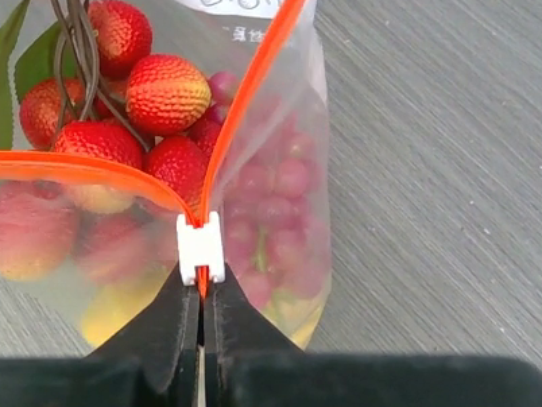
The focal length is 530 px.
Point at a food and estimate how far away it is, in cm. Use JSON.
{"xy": [167, 89], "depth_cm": 22.9}
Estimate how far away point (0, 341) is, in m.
0.348
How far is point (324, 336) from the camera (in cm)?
33.9
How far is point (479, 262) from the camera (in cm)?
34.7
